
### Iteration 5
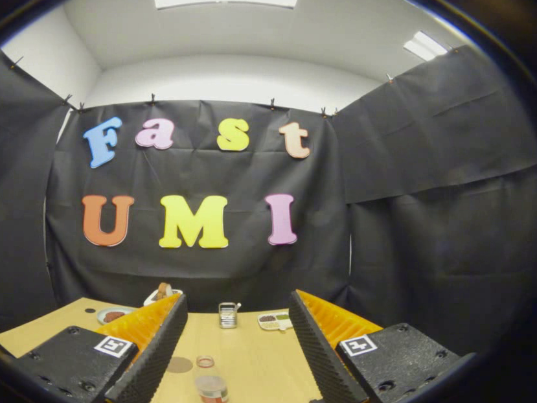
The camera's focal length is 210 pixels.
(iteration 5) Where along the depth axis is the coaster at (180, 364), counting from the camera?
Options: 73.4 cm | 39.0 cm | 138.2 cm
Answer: 39.0 cm
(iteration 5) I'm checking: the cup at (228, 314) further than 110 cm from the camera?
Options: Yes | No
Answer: No

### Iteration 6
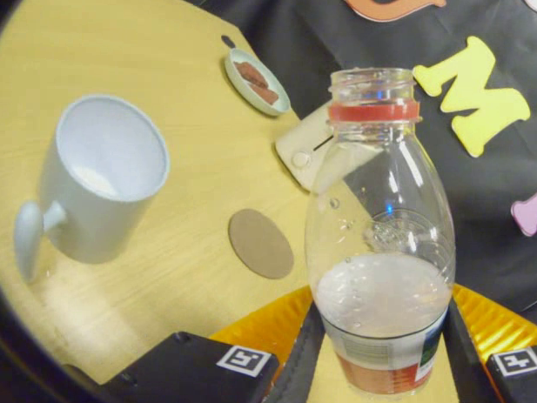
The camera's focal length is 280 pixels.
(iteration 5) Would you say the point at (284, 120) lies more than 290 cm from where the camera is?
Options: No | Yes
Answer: No

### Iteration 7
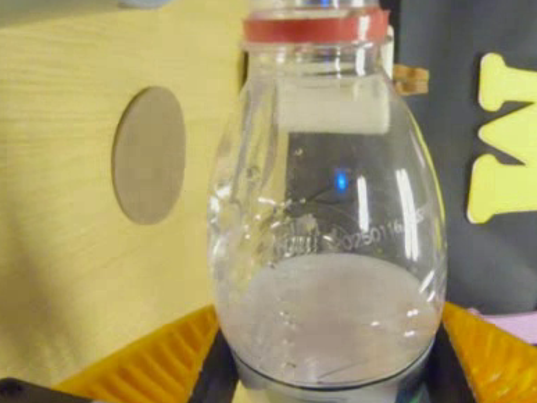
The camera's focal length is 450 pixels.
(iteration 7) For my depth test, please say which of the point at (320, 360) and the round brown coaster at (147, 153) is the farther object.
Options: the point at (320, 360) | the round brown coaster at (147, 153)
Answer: the round brown coaster at (147, 153)

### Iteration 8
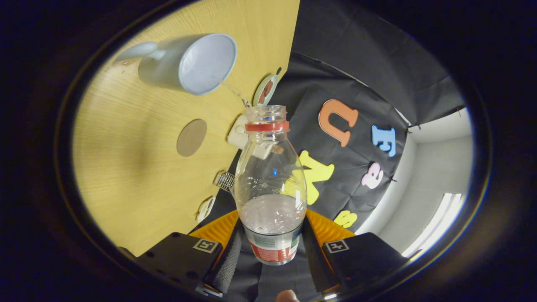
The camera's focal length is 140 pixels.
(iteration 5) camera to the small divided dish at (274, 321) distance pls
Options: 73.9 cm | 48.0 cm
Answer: 73.9 cm
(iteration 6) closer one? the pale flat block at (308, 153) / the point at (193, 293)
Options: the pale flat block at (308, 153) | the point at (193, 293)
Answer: the point at (193, 293)
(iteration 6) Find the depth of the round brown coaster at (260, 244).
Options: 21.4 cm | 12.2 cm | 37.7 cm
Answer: 37.7 cm
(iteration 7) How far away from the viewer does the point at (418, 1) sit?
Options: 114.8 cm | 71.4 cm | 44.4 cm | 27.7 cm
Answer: 71.4 cm
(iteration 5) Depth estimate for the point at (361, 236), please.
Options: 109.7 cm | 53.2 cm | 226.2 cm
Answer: 109.7 cm
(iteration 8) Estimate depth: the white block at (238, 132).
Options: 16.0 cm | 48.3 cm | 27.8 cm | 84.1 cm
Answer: 48.3 cm
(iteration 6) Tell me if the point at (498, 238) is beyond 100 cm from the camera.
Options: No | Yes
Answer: No
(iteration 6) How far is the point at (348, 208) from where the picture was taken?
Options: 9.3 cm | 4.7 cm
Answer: 9.3 cm
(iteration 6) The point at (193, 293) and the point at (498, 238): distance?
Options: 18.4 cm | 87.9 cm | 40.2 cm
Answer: 87.9 cm
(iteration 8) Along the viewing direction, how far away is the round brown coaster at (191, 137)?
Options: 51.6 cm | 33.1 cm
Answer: 33.1 cm
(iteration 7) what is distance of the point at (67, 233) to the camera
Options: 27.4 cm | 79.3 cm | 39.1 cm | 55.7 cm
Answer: 27.4 cm
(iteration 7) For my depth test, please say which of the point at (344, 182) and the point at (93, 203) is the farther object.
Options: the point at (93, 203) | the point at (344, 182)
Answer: the point at (93, 203)
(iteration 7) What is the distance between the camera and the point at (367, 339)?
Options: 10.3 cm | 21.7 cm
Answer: 10.3 cm
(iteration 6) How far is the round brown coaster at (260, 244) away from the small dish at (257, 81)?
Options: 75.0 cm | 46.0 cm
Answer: 46.0 cm
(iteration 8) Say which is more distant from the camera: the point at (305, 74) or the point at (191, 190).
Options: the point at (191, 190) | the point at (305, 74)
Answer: the point at (305, 74)
